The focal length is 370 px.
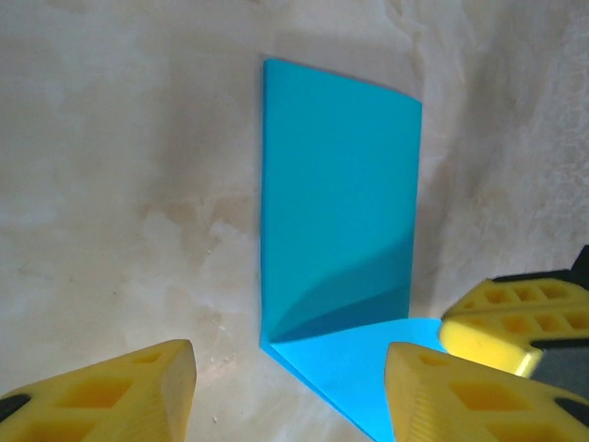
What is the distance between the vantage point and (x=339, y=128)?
153 mm

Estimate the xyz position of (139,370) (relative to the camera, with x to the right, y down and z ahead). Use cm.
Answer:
(-3.2, 3.0, 7.3)

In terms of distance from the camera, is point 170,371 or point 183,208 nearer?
point 170,371

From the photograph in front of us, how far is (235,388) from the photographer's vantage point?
132mm

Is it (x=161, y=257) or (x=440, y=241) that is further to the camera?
(x=440, y=241)

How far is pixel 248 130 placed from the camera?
127mm

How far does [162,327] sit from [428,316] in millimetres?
162

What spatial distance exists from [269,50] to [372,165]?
69 millimetres

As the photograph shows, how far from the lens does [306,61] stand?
14.1 cm

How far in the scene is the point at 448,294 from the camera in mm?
233

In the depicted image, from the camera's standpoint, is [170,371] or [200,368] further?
[200,368]

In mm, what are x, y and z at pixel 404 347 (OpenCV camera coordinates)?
(25, 30, 86)

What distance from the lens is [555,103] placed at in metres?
0.342

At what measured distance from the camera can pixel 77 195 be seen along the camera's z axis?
9.4 centimetres

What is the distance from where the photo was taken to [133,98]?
10.1 cm

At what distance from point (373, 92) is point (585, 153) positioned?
39.8 centimetres

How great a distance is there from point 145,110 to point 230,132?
28mm

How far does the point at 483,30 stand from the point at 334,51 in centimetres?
14.4

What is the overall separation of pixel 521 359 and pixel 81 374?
0.495 feet

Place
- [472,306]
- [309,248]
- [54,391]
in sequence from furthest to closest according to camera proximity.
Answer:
1. [472,306]
2. [309,248]
3. [54,391]

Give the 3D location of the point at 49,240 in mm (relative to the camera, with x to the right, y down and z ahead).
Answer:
(-62, 5, 91)

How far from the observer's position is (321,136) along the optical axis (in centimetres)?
14.7

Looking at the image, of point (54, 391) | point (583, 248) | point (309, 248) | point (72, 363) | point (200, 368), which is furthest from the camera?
point (583, 248)
